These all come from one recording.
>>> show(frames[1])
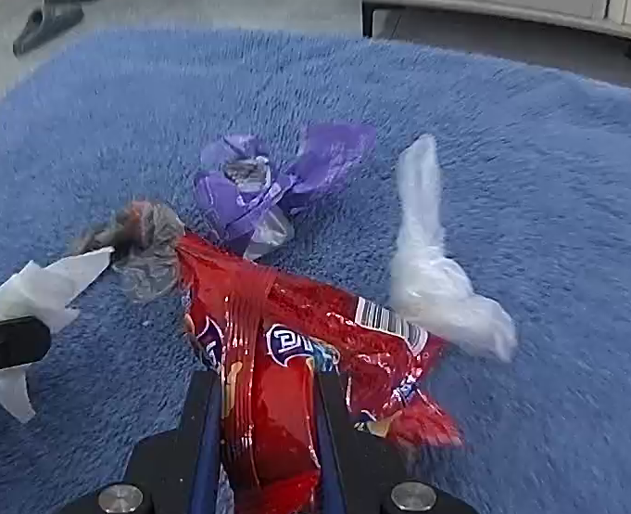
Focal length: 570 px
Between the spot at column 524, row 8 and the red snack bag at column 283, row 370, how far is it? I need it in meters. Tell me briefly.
Roughly 1.388 m in a straight line.
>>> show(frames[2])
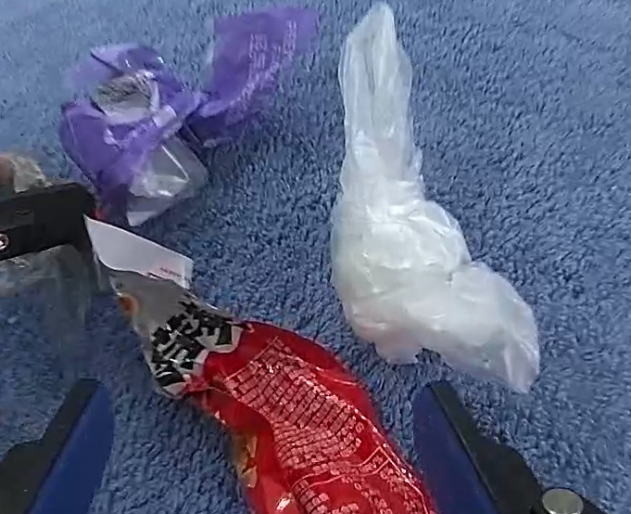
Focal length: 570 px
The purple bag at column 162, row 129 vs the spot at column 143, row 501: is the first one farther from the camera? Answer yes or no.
yes
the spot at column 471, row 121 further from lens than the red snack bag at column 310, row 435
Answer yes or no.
yes
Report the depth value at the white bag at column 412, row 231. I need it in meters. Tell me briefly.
I'd say 0.127 m.
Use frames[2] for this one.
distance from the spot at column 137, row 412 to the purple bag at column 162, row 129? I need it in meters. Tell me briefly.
My estimate is 0.087 m.
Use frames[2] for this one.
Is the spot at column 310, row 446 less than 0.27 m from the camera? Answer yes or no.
yes
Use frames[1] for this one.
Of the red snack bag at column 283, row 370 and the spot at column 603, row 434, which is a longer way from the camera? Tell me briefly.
The spot at column 603, row 434 is the more distant one.
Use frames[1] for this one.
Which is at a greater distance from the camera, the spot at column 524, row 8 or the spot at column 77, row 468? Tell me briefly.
The more distant is the spot at column 524, row 8.
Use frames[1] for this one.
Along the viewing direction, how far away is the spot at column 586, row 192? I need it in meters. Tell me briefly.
0.289 m from the camera.
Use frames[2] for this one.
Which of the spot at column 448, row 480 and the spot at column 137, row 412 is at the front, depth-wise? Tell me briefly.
The spot at column 448, row 480 sits closer.
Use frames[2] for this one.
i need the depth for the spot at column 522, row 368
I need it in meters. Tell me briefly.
Looks like 0.107 m.
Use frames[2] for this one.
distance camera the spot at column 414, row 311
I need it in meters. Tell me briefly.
0.121 m or so.
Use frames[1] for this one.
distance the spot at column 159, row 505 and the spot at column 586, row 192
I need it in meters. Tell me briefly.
Approximately 0.282 m.
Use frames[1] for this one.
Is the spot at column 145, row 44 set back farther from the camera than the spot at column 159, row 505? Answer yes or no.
yes
